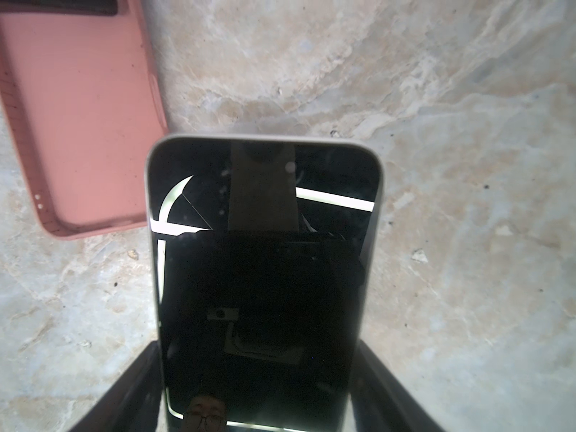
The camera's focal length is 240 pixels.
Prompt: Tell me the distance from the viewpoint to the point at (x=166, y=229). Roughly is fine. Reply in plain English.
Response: The distance between the lens and the point at (x=166, y=229) is 3 inches.

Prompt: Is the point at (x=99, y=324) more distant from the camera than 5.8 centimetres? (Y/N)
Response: Y.

